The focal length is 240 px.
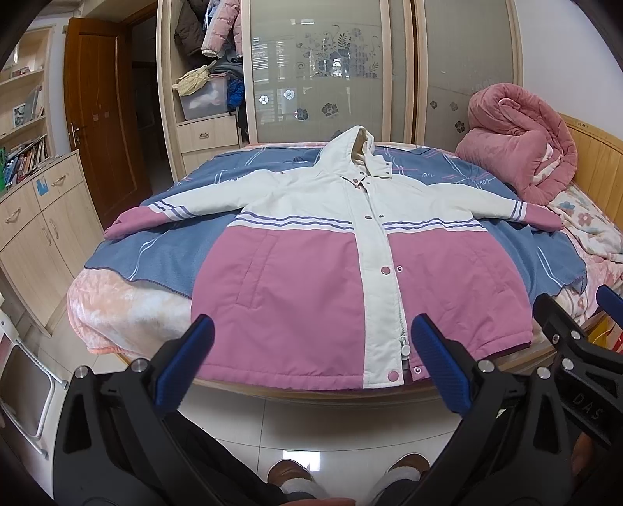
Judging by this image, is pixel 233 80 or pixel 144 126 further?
pixel 144 126

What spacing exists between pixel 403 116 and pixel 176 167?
1.482 metres

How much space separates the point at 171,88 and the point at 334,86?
104.0cm

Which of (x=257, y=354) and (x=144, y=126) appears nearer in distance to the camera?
(x=257, y=354)

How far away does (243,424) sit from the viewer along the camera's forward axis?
1.866ft

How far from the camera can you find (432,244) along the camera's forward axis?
39.0 centimetres

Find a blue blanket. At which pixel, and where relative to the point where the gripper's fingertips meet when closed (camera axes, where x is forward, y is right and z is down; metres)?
(164, 253), offset (0.254, -0.274, -0.024)

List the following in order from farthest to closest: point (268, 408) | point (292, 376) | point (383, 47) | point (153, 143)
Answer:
point (153, 143), point (383, 47), point (268, 408), point (292, 376)

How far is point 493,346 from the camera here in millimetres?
251

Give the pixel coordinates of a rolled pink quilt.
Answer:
(518, 152)

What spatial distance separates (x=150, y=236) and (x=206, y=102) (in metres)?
1.207

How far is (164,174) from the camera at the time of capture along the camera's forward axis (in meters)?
2.418

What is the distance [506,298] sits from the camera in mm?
294

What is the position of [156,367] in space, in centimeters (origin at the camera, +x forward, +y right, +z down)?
(6.5, -5.6, 4.3)

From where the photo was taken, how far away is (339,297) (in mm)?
328

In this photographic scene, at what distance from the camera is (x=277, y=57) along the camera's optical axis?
997mm

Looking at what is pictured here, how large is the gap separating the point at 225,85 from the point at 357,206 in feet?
4.063

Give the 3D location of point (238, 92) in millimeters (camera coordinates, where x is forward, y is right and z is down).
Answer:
(1123, -424, -899)

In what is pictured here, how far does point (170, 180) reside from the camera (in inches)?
91.01
